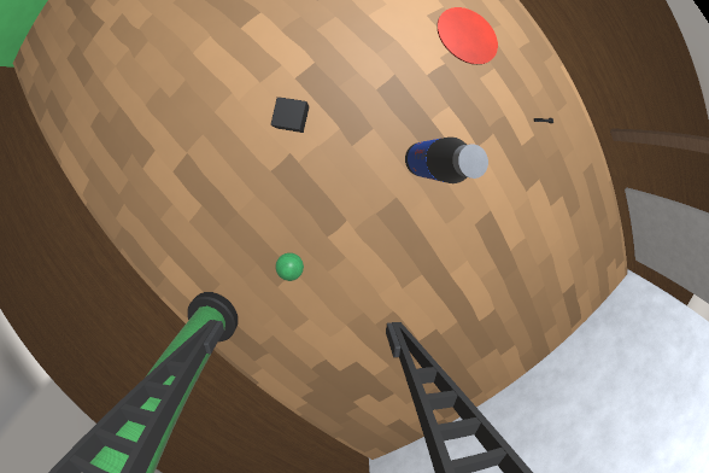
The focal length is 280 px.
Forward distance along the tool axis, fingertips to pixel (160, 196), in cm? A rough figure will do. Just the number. 30
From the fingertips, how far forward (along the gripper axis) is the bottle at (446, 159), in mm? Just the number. 157
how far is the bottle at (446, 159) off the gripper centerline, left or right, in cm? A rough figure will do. 12 to the right
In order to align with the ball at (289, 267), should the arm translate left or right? left
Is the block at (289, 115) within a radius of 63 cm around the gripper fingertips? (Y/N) Y.
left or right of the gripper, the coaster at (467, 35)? right
